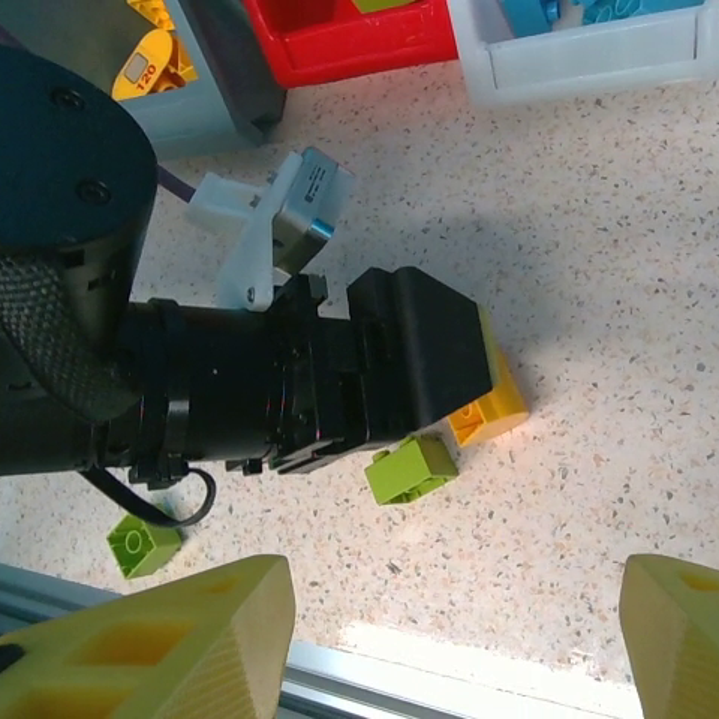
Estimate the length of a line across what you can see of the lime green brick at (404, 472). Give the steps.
Real size ≈ 4.2 cm
Edges: (372, 489), (448, 451)
Size in pixels = sqrt((448 - 372)^2 + (489 - 451)^2) = 85 px
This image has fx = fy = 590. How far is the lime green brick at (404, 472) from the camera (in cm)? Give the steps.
Depth = focal length * real size / size in pixels = 590 * 4.2 / 85 = 29.2 cm
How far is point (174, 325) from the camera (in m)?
0.188
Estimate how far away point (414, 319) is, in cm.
20.9
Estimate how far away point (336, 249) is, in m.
0.349
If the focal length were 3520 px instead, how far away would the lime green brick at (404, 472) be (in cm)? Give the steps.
Depth = focal length * real size / size in pixels = 3520 * 4.2 / 85 = 173.9 cm
